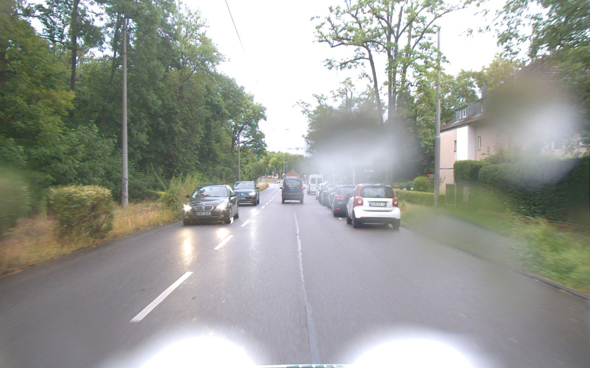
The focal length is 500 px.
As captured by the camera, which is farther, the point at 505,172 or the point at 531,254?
the point at 505,172

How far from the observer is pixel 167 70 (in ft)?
139

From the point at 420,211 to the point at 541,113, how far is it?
207 inches

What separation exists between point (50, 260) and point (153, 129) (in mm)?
32443

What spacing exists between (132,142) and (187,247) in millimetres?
26616

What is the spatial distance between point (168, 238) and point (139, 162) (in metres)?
27.3

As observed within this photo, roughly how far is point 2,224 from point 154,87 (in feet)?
99.8

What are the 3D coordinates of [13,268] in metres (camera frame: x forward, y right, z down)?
(8.80, -5.08, 1.48)

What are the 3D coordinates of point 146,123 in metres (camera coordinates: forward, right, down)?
(37.04, -11.46, -4.08)

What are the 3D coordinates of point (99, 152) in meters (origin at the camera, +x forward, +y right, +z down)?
(26.64, -10.75, -1.45)

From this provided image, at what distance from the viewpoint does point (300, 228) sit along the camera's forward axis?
54.0ft

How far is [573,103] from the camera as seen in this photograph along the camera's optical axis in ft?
50.0

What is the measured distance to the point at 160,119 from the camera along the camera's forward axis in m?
38.7

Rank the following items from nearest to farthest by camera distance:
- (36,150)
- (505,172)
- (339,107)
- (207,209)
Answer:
(207,209), (505,172), (36,150), (339,107)

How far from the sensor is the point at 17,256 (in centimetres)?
941

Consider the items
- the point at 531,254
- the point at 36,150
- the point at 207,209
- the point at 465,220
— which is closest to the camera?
the point at 531,254

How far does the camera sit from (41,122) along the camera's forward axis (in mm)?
22939

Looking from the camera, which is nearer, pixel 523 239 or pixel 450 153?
pixel 523 239

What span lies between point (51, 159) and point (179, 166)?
957 inches

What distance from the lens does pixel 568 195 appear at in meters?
15.7

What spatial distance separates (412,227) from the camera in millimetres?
17294

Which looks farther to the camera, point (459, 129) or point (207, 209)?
point (459, 129)

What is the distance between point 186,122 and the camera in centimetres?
4819
